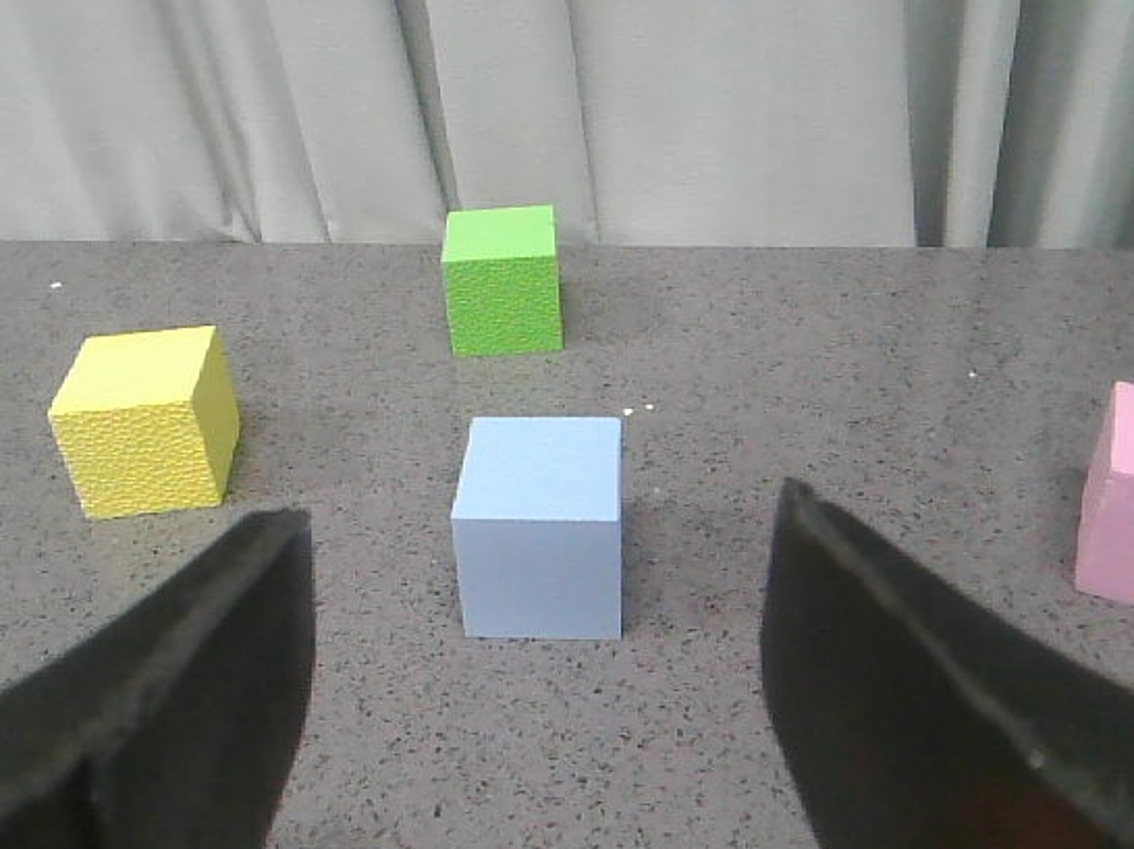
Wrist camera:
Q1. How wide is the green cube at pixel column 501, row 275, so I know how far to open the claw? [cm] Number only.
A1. 6.1

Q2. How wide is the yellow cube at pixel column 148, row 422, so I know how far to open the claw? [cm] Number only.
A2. 8.7

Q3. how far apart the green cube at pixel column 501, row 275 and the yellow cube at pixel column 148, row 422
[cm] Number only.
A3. 18.7

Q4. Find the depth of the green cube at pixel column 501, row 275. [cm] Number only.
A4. 53.0

